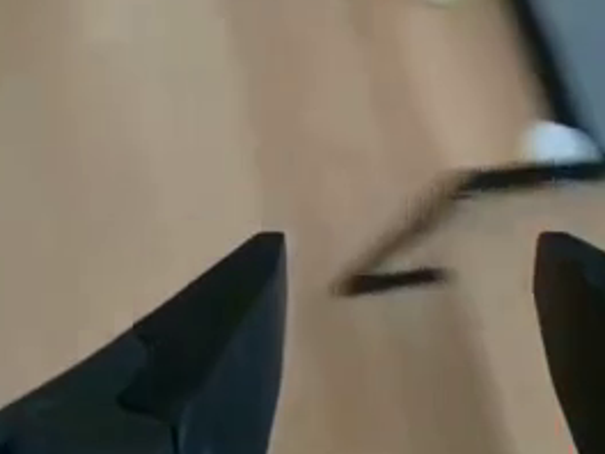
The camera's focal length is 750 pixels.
Please estimate how far the point at x=562, y=434 lies from the point at x=525, y=198. Use mm.
108 mm.
Please estimate how far the point at x=363, y=136 lies from the point at x=269, y=97. Use mm.
71 mm.
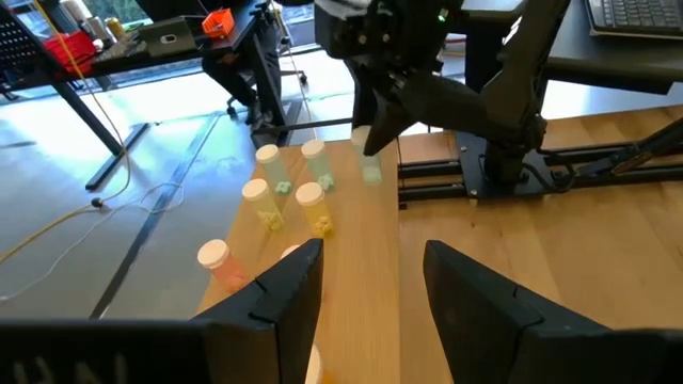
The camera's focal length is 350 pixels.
Please estimate how far the point at x=48, y=48 lies from the point at x=17, y=244. Use mm.
1179 mm.
Please estimate how far the point at x=562, y=102 lies from the point at x=229, y=198. Use mm.
1718 mm.
